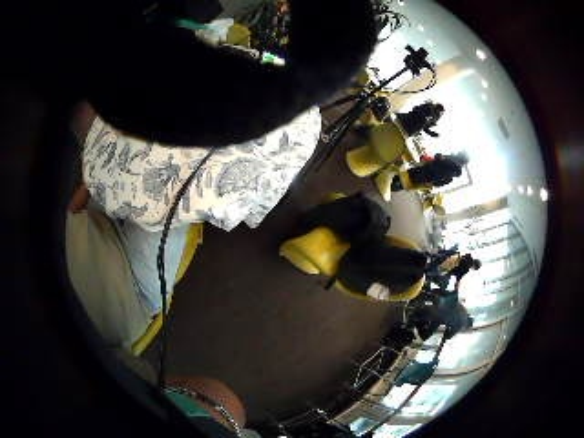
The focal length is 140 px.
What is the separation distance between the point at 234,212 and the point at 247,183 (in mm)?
65

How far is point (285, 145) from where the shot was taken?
13.25 inches

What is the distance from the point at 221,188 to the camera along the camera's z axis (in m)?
0.243

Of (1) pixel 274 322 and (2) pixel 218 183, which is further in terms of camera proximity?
(1) pixel 274 322

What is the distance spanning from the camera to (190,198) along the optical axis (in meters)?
0.211

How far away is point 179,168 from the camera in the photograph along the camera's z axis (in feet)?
0.681

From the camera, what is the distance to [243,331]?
74.4 centimetres

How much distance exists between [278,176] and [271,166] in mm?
27

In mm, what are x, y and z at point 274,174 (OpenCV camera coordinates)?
(-49, -83, 304)

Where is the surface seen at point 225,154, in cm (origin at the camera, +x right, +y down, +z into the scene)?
(-15.1, -12.1, 26.0)

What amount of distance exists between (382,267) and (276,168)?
57.5 centimetres

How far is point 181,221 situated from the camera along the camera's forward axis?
19.8 cm

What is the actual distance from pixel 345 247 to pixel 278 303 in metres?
0.667

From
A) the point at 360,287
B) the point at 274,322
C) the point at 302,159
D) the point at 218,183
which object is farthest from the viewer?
the point at 274,322

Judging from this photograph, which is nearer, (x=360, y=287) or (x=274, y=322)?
(x=360, y=287)

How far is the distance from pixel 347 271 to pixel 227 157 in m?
0.655

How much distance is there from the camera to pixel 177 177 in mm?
204

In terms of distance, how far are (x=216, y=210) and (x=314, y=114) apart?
1.465 ft

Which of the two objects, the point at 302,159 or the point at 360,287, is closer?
the point at 302,159

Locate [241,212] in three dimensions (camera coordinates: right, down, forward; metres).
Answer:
(-0.112, 0.003, 0.271)

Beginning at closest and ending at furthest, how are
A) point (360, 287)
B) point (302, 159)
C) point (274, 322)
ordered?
point (302, 159)
point (360, 287)
point (274, 322)

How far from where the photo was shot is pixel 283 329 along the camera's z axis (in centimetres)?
84.5

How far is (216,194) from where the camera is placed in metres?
0.235
